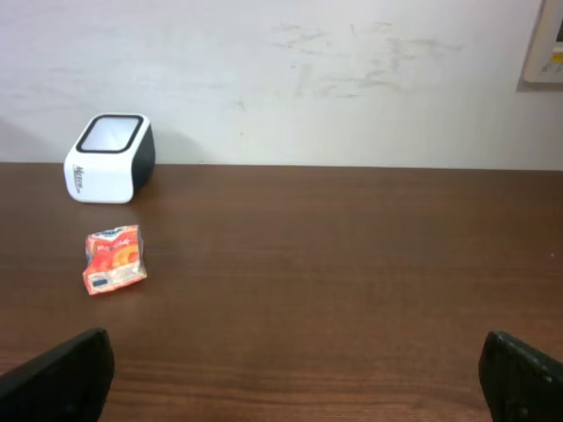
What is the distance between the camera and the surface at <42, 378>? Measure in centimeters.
around 7.2 centimeters
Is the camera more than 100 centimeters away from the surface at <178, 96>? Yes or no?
no
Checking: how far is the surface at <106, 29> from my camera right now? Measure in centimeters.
around 54.6 centimeters
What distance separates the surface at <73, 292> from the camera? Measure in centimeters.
around 36.8 centimeters
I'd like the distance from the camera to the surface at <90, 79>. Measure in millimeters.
around 581 millimeters
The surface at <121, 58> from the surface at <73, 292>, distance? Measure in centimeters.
around 36.3 centimeters
